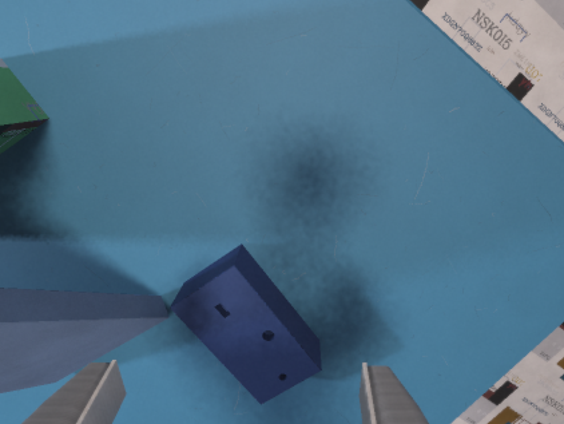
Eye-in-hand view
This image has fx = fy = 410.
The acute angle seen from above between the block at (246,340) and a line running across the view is 54°.
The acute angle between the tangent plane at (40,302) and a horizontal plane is 90°.
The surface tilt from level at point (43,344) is 55°.
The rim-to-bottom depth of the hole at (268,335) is 0.7 cm.
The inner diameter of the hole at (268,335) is 0.8 cm.
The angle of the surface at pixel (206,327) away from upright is 90°.
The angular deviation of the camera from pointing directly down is 17°.
